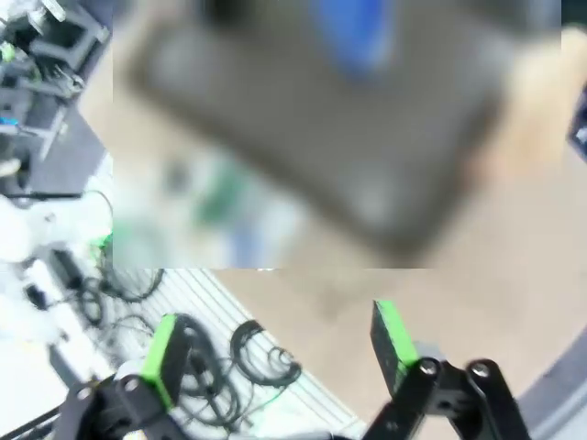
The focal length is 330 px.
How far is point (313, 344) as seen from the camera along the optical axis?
0.554 m

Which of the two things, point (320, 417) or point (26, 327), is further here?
point (26, 327)

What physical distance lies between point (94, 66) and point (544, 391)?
339.6 centimetres

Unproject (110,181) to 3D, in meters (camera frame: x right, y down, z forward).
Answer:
(-0.549, -0.136, 0.888)

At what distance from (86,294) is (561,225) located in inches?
50.03

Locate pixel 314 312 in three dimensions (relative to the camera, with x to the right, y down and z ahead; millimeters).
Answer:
(34, 143, 551)

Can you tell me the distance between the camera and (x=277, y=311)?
573mm

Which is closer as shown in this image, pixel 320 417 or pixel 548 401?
pixel 320 417

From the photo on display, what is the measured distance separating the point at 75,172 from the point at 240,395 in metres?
2.057

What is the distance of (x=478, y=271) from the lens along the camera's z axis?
456 millimetres

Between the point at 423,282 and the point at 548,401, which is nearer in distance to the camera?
the point at 423,282

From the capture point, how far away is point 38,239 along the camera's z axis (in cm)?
63.9

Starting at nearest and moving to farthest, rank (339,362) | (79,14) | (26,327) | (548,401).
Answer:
1. (339,362)
2. (26,327)
3. (548,401)
4. (79,14)

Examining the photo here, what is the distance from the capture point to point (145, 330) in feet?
2.830

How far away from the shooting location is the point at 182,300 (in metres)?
0.822

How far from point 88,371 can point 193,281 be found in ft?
1.845

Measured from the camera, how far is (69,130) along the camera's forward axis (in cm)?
203.1

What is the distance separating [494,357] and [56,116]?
2.967 meters

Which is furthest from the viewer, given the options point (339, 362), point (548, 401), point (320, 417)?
point (548, 401)

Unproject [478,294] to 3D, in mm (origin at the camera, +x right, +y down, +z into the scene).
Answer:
(286, 105, 457)

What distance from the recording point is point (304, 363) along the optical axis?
0.562 meters

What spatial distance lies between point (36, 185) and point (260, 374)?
2.733 metres

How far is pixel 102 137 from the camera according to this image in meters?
0.707
